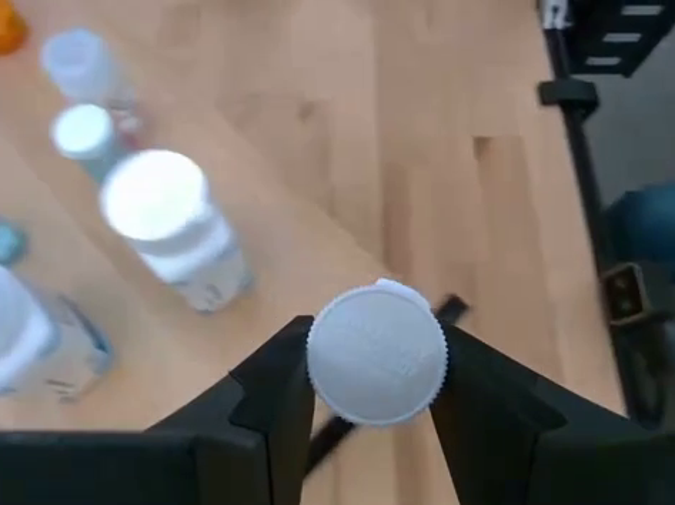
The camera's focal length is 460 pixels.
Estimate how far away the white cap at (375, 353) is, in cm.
8.9
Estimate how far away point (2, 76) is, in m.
0.30
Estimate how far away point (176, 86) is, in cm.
29.7
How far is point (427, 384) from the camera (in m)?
0.09
